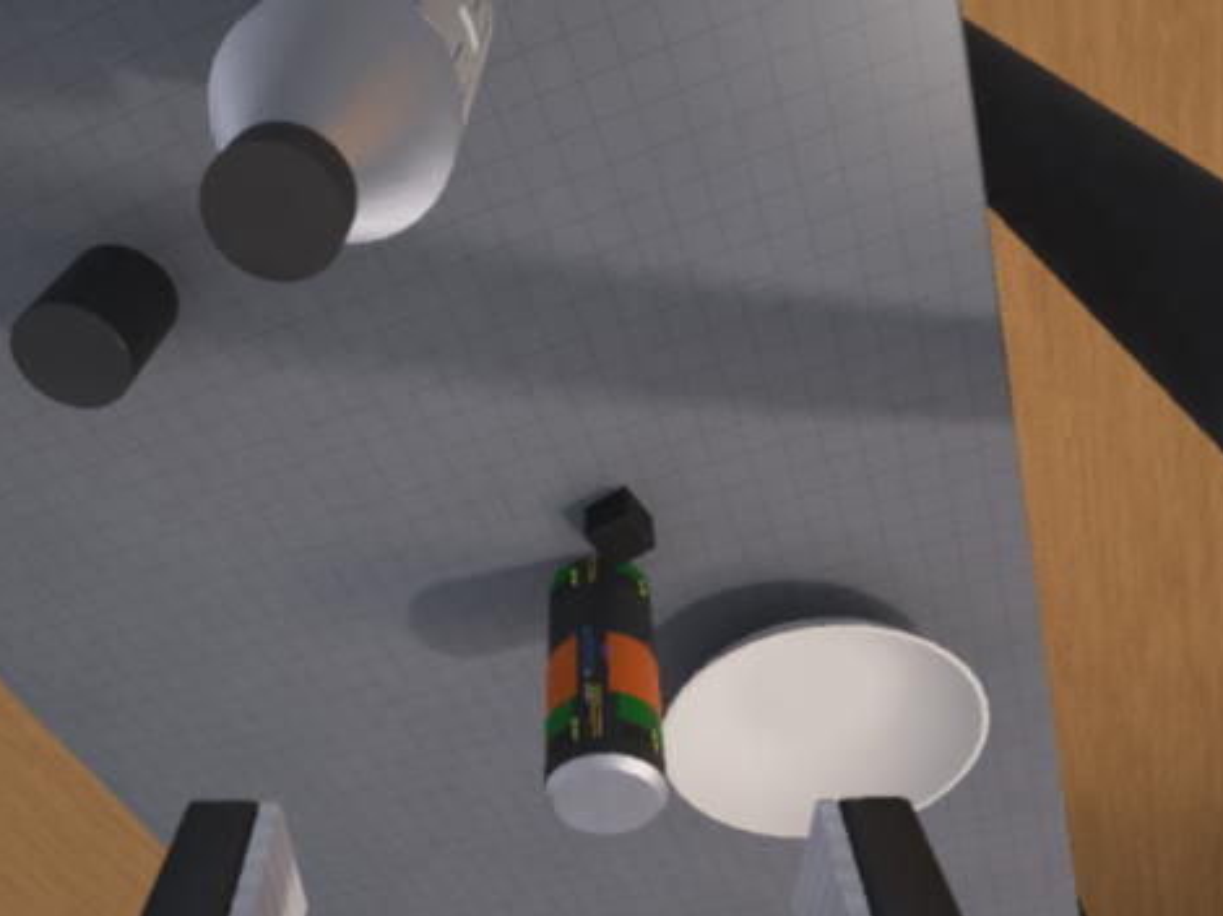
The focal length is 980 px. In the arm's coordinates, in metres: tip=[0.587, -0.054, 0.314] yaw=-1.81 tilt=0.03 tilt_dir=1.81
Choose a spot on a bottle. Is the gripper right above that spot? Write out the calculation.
Bottle: at (334, 118)
Where the gripper would land: (564, 117)
Error right in the picture ≈ -0.049 m
Error up in the picture ≈ 0.050 m
Picture right, in the arm's axes = (cos(yaw), sin(yaw)) = (cos(-1.81), sin(-1.81)) = (-0.237, -0.972)
Picture up, in the arm's axes = (-sin(yaw), cos(yaw)) = (0.972, -0.237)
Move = error right · picture right + error up · picture up = -0.049 · (-0.237, -0.972) + 0.050 · (0.972, -0.237) = (0.060, 0.036) m
New position = tip + move = (0.587, -0.054) + (0.060, 0.036) = (0.647, -0.018) m
Length of the move = √(0.060² + 0.036²) = 0.070 m
Lined up (within 0.02 m)? 0.070 ≥ 0.02, so no
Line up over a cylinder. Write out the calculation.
Cylinder: at (94, 326)
Where the gripper would land: (564, 117)
Error right in the picture ≈ -0.179 m
Error up in the picture ≈ -0.062 m
Picture right, in the arm's axes = (cos(yaw), sin(yaw)) = (cos(-1.81), sin(-1.81)) = (-0.237, -0.972)
Picture up, in the arm's axes = (-sin(yaw), cos(yaw)) = (0.972, -0.237)
Move = error right · picture right + error up · picture up = -0.179 · (-0.237, -0.972) + (-0.062) · (0.972, -0.237) = (-0.018, 0.189) m
New position = tip + move = (0.587, -0.054) + (-0.018, 0.189) = (0.569, 0.135) m
Length of the move = √((-0.018)² + 0.189²) = 0.190 m
Lined up already (within 0.02 m)? 0.190 ≥ 0.02, so no
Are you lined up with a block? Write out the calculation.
Block: at (620, 526)
Where the gripper would land: (564, 117)
Error right in the picture ≈ 0.029 m
Error up in the picture ≈ -0.184 m
Picture right, in the arm's axes = (cos(yaw), sin(yaw)) = (cos(-1.81), sin(-1.81)) = (-0.237, -0.972)
Picture up, in the arm's axes = (-sin(yaw), cos(yaw)) = (0.972, -0.237)
Move = error right · picture right + error up · picture up = 0.029 · (-0.237, -0.972) + (-0.184) · (0.972, -0.237) = (-0.186, 0.015) m
New position = tip + move = (0.587, -0.054) + (-0.186, 0.015) = (0.401, -0.039) m
Length of the move = √((-0.186)² + 0.015²) = 0.187 m
Lined up (within 0.02 m)? 0.187 ≥ 0.02, so no
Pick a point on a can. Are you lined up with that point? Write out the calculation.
Can: at (602, 701)
Where the gripper would land: (564, 117)
Error right in the picture ≈ 0.019 m
Error up in the picture ≈ -0.220 m
Picture right, in the arm's axes = (cos(yaw), sin(yaw)) = (cos(-1.81), sin(-1.81)) = (-0.237, -0.972)
Picture up, in the arm's axes = (-sin(yaw), cos(yaw)) = (0.972, -0.237)
Move = error right · picture right + error up · picture up = 0.019 · (-0.237, -0.972) + (-0.220) · (0.972, -0.237) = (-0.218, 0.034) m
New position = tip + move = (0.587, -0.054) + (-0.218, 0.034) = (0.369, -0.020) m
Length of the move = √((-0.218)² + 0.034²) = 0.221 m
Lined up (within 0.02 m)? 0.221 ≥ 0.02, so no
